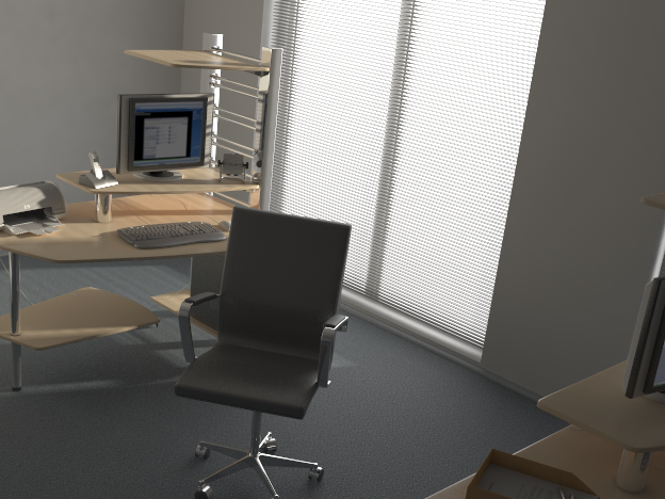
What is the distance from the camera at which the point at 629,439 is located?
2.61 m

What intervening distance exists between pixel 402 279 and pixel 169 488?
2.22 metres

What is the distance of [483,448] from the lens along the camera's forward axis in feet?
14.1

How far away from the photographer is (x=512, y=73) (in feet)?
15.6

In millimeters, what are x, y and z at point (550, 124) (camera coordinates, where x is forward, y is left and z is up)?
(4567, -1045, 598)

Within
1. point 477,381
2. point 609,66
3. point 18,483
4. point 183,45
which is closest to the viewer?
point 18,483

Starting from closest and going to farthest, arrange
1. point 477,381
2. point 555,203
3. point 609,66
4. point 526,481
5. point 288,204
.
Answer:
1. point 526,481
2. point 609,66
3. point 555,203
4. point 477,381
5. point 288,204

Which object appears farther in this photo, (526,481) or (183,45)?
(183,45)

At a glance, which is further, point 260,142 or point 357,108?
point 357,108

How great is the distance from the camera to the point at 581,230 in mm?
4525

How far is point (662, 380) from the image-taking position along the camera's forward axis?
2796mm

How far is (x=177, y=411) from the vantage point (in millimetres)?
4317

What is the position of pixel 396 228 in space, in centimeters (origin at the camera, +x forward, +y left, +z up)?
(545, -37, 12)

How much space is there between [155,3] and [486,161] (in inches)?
104

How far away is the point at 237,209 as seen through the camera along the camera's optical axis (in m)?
3.82

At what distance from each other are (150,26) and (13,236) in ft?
8.45

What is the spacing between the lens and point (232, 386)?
3.42 metres

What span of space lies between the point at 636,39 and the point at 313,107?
7.08 ft

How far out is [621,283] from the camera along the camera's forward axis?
174 inches

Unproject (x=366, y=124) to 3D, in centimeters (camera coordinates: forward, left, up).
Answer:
(568, -20, 74)

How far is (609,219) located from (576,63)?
74 cm

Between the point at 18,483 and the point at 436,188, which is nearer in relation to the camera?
the point at 18,483

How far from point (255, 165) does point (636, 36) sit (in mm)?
1911
